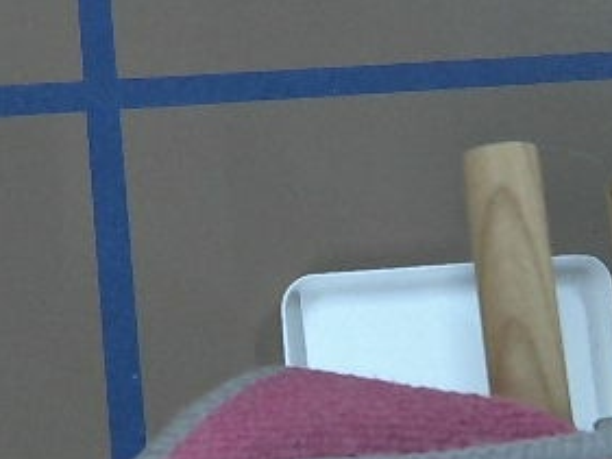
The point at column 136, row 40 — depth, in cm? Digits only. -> 33.2
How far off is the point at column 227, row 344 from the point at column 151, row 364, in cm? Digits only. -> 2.3
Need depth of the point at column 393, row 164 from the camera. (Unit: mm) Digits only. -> 329
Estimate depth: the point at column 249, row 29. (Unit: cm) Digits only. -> 33.6
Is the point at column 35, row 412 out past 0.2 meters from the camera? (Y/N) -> Y
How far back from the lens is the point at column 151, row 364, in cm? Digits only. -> 31.0
